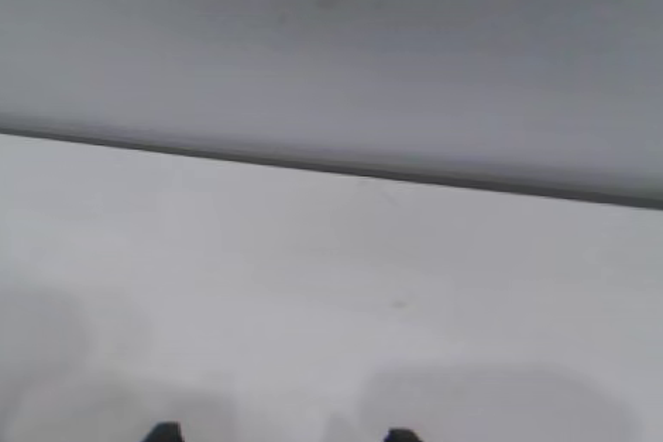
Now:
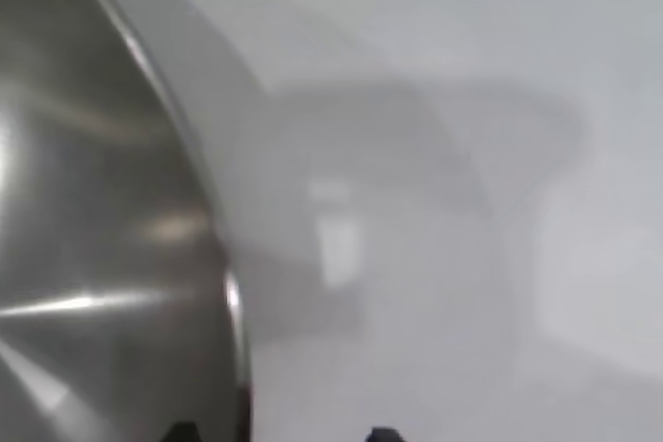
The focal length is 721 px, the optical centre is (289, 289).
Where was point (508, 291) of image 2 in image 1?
out of view
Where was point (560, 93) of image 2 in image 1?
out of view
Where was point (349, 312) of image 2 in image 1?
out of view
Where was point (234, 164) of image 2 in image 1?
out of view
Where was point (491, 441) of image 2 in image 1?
out of view
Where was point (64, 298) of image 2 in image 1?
out of view
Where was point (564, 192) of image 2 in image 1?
out of view
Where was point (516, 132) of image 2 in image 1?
out of view
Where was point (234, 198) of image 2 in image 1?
out of view
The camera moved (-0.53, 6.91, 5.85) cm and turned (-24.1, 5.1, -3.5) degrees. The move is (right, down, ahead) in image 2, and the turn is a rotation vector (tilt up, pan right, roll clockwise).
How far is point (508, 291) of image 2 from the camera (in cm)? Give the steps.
Match in image 1: out of view, so can't triangulate
Estimated depth ≈ 16.6 cm
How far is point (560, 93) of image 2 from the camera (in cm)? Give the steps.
Match in image 1: out of view, so can't triangulate
Estimated depth ≈ 16.2 cm
